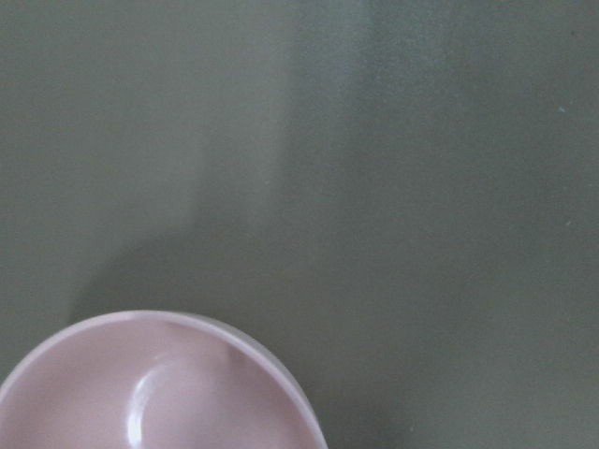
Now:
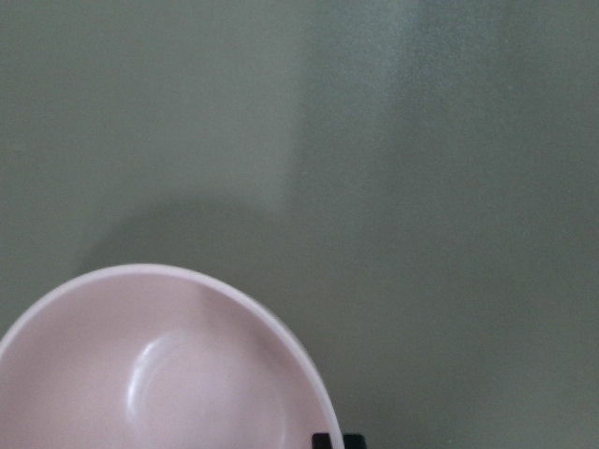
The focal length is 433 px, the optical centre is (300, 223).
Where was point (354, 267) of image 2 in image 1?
[317, 268]
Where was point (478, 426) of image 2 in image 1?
[437, 414]
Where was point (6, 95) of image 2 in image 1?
out of view
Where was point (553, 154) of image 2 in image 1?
[498, 157]
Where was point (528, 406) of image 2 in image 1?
[483, 393]
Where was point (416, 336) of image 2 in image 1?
[376, 331]
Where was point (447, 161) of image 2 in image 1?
[400, 166]
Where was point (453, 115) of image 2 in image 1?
[404, 123]
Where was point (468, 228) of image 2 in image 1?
[422, 229]
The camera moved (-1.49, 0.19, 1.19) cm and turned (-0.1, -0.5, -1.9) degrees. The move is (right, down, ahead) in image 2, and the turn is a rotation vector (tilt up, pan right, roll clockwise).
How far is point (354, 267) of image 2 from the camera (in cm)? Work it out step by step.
In image 1: (317, 268)
Lens distortion: small
Without the rotation = (317, 268) rotated by (0.1, 0.5, 1.9) degrees = (319, 268)
Shift in x = 319 - 354 = -35 px
Pixels from centre = 319 - 300 = 19 px
Depth = (focal length × move right - pixels from centre × move ahead) / shift = (433 × (-1.49) - 19 × 1.19) / (-35) = (-645.17 - 22.61) / (-35) = -667.78 / (-35) = 19.1 cm
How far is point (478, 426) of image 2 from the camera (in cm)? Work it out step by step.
In image 1: (437, 414)
Lens distortion: small
Without the rotation = (437, 414) rotated by (0.1, 0.5, 1.9) degrees = (435, 418)
Shift in x = 435 - 478 = -43 px
Pixels from centre = 435 - 300 = 135 px
Depth = (focal length × move right - pixels from centre × move ahead) / shift = (433 × (-1.49) - 135 × 1.19) / (-43) = (-645.17 - 160.65) / (-43) = -805.82 / (-43) = 18.7 cm
